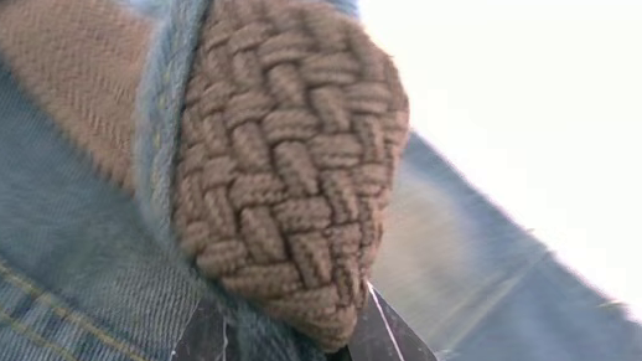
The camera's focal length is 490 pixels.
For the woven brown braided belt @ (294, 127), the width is 3.0 centimetres.
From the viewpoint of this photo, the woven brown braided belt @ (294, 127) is 6.4 centimetres away.
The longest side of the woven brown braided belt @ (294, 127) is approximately 4.2 centimetres.
